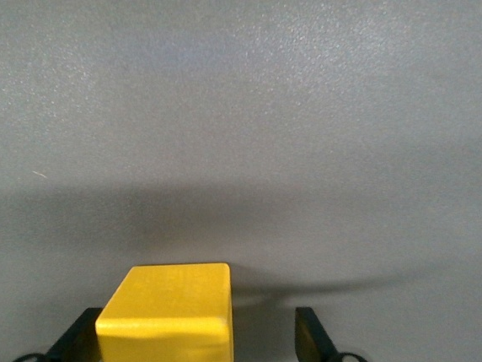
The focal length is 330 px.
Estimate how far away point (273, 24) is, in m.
0.138
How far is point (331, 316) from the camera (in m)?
0.165
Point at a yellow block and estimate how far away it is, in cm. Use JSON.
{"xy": [164, 331], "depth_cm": 10.8}
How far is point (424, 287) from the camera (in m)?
0.161
